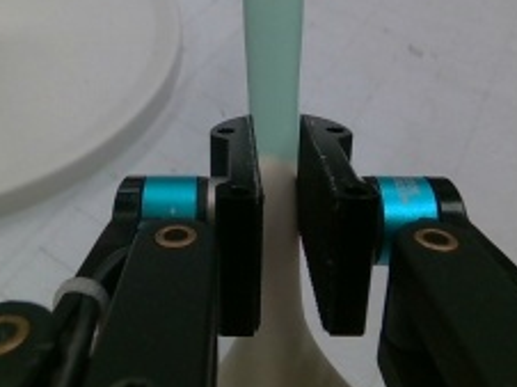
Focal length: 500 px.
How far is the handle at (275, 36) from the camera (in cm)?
11.8
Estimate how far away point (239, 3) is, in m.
0.28
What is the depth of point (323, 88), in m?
0.24
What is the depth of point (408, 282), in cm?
6.6
